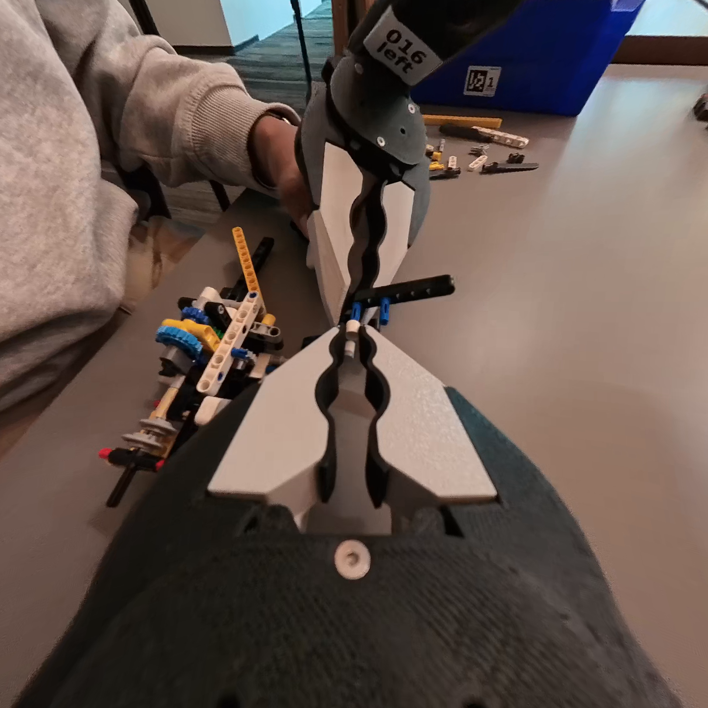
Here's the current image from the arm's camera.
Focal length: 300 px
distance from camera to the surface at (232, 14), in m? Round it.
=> around 3.03 m
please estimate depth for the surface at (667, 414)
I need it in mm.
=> around 172 mm
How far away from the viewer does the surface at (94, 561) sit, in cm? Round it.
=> around 15 cm
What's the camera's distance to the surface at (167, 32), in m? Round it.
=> around 3.08 m
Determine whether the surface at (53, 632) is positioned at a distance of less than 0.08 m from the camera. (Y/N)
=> N
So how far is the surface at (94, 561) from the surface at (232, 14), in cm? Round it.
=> around 471 cm
